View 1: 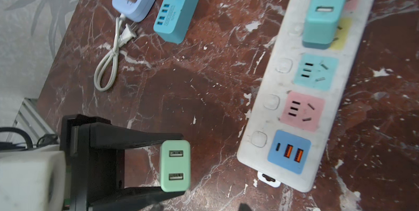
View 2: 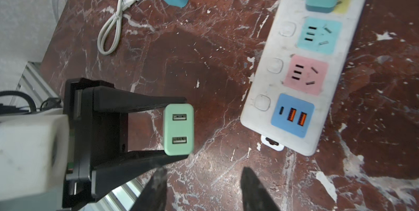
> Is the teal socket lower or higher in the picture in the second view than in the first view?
higher
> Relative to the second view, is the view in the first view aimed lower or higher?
higher
